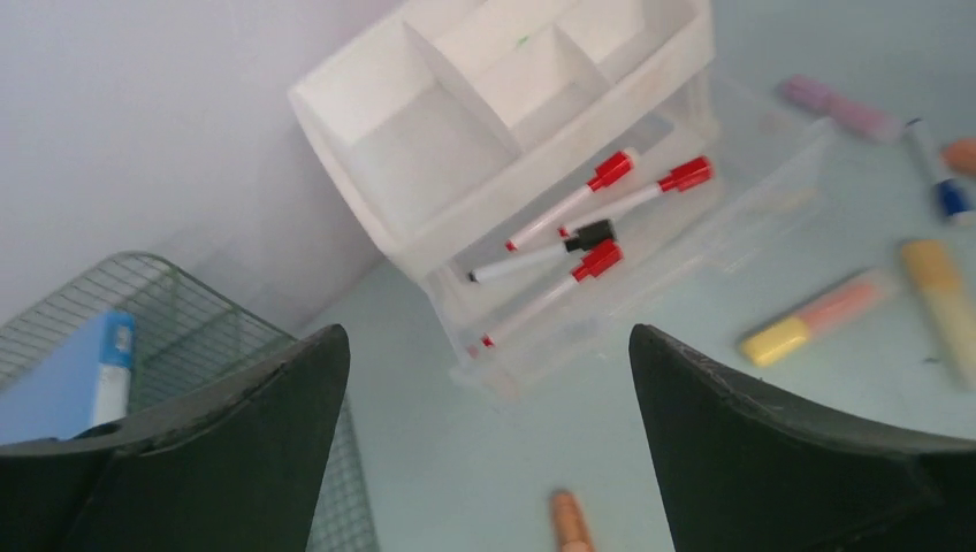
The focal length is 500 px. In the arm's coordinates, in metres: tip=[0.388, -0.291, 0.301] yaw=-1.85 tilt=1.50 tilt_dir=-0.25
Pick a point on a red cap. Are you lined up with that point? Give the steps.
Red cap: at (693, 173)
Going straight down, the gripper lands at: (637, 507)
Error right in the image ≈ 0.088 m
Error up in the image ≈ 0.162 m
Image right, in the arm's axes = (cos(yaw), sin(yaw)) = (cos(-1.85), sin(-1.85)) = (-0.276, -0.961)
Image up, in the arm's axes = (-sin(yaw), cos(yaw)) = (0.961, -0.276)
Move = error right * image right + error up * image up = 0.088 * (-0.276, -0.961) + 0.162 * (0.961, -0.276) = (0.131, -0.129) m
Target = tip + move = (0.388, -0.291) + (0.131, -0.129) = (0.519, -0.420) m
Distance to move = sqrt(0.131^2 + (-0.129)^2) = 0.184 m
Lined up (within 0.02 m)? 0.184 >= 0.02, so no
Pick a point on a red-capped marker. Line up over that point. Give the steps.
Red-capped marker: at (615, 167)
Going straight down, the gripper lands at: (637, 507)
Error right in the image ≈ 0.042 m, ignoring height (the point only appears left of the landing spot because of the viewpoint)
Error up in the image ≈ 0.185 m
Image right, in the arm's axes = (cos(yaw), sin(yaw)) = (cos(-1.85), sin(-1.85)) = (-0.276, -0.961)
Image up, in the arm's axes = (-sin(yaw), cos(yaw)) = (0.961, -0.276)
Move = error right * image right + error up * image up = 0.042 * (-0.276, -0.961) + 0.185 * (0.961, -0.276) = (0.166, -0.091) m
Target = tip + move = (0.388, -0.291) + (0.166, -0.091) = (0.554, -0.382) m
Distance to move = sqrt(0.166^2 + (-0.091)^2) = 0.189 m
Already lined up (within 0.02 m)? 0.189 >= 0.02, so no
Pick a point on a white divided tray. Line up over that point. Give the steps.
White divided tray: at (482, 91)
Going straight down, the gripper lands at: (637, 507)
Error right in the image ≈ -0.022 m
Error up in the image ≈ 0.196 m
Image right, in the arm's axes = (cos(yaw), sin(yaw)) = (cos(-1.85), sin(-1.85)) = (-0.276, -0.961)
Image up, in the arm's axes = (-sin(yaw), cos(yaw)) = (0.961, -0.276)
Move = error right * image right + error up * image up = -0.022 * (-0.276, -0.961) + 0.196 * (0.961, -0.276) = (0.194, -0.033) m
Target = tip + move = (0.388, -0.291) + (0.194, -0.033) = (0.582, -0.324) m
Distance to move = sqrt(0.194^2 + (-0.033)^2) = 0.197 m
Already lined up (within 0.02 m)? 0.197 >= 0.02, so no
